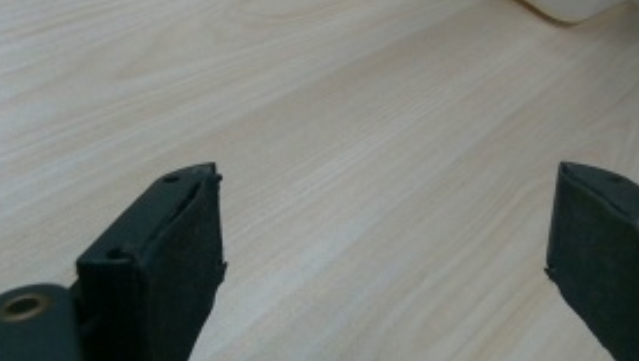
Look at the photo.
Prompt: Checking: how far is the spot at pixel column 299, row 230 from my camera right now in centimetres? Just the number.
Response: 20

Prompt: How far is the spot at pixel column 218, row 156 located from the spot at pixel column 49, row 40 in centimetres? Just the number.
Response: 11

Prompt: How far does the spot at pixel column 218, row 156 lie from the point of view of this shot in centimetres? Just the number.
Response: 22

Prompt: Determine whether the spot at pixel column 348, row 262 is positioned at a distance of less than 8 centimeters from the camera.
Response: no

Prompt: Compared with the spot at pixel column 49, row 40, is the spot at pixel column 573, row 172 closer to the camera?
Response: yes

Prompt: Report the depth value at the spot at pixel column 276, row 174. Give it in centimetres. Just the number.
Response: 22

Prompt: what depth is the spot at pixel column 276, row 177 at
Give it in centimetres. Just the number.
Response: 22

